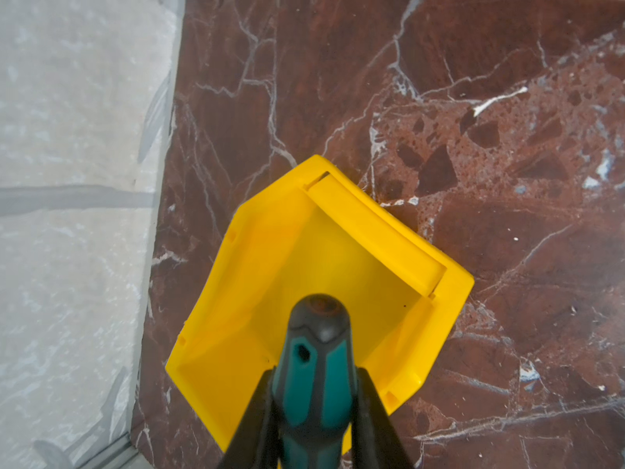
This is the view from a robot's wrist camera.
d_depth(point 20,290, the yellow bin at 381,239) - 11.0 cm
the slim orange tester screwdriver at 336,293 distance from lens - No slim orange tester screwdriver in this image
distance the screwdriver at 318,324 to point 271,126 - 19.2 cm
